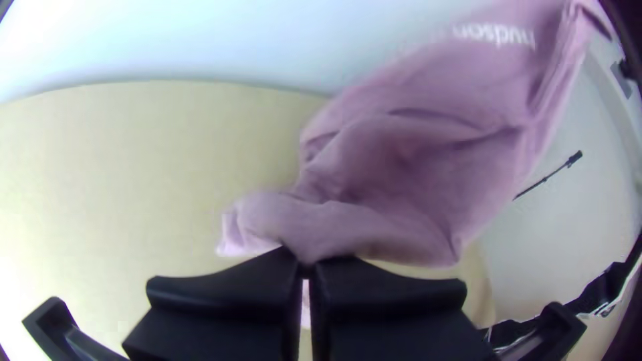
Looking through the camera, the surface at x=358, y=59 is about 53.7 cm away.
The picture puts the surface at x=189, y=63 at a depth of 39.9 cm.
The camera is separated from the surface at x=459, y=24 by 45.0 cm.
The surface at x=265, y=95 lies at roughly 40.1 cm from the camera.
